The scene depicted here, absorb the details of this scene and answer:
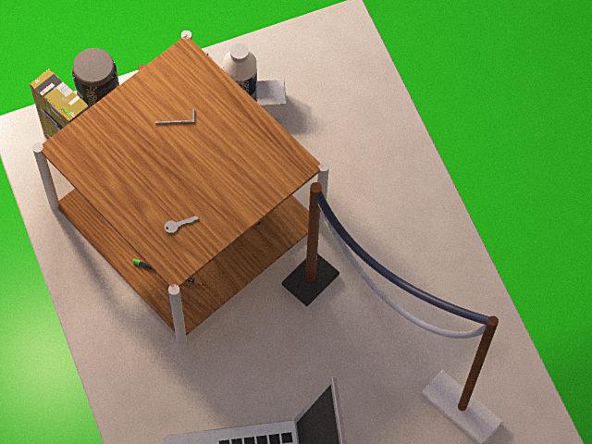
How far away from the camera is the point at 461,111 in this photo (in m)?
3.50

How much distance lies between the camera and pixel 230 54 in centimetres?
244.8

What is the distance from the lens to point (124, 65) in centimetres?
353.7

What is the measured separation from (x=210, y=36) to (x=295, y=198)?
3.935 feet

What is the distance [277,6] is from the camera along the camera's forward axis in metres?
3.61

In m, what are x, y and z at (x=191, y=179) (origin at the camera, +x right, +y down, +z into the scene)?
(-0.157, -0.063, 2.255)

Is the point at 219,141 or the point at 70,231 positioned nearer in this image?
the point at 219,141

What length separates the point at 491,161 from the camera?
3.44m

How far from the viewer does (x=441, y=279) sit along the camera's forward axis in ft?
7.92

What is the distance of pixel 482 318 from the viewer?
2.00m

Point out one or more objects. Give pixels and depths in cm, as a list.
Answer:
- key (175, 226): 221.9 cm
- jar (94, 75): 242.7 cm

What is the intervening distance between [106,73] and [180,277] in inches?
16.67

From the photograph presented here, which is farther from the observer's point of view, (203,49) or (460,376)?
(203,49)

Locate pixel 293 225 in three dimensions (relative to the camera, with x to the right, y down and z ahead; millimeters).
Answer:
(-4, 5, 2442)

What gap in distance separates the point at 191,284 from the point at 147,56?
1265 mm

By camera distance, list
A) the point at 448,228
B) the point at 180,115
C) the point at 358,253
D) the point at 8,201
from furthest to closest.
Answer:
1. the point at 8,201
2. the point at 448,228
3. the point at 180,115
4. the point at 358,253

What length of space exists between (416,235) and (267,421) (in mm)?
396

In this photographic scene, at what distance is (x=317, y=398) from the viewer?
7.207ft
